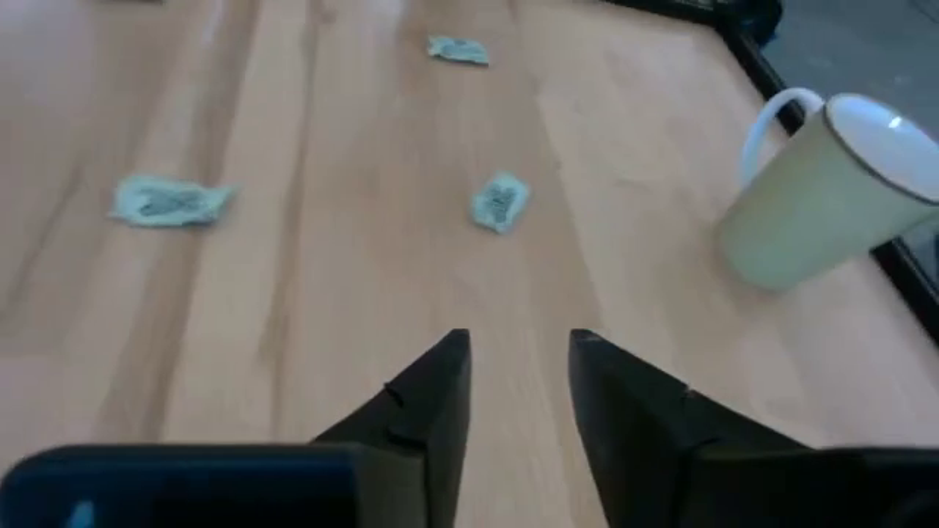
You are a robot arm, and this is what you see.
[request] Does the pale green paper packet at (157, 203) lie left or right of the jaws?
[reply] left
[request] how far ahead of the gripper tips is the pale green paper packet at (157, 203) along its axis
[reply] ~15.9 centimetres
